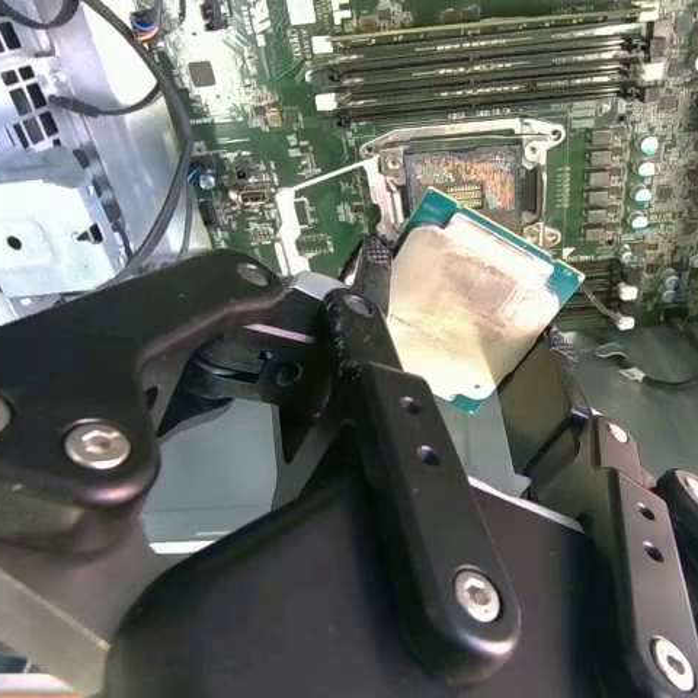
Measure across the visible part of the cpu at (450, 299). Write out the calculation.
Actual size ~ 4.2 cm
Opposite edges: (392, 266), (531, 347)
Apparent size = sqrt((531 - 392)**2 + (347 - 266)**2) = 161 px
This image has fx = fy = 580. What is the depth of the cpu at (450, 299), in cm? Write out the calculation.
Distance = focal length * actual size / apparent size = 580 * 4.2 / 161 = 15.1 cm
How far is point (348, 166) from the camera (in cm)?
27.8
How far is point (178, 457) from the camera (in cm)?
29.6
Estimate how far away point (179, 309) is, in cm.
8.6
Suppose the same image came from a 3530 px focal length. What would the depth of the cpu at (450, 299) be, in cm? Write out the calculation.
Distance = focal length * actual size / apparent size = 3530 * 4.2 / 161 = 92.1 cm
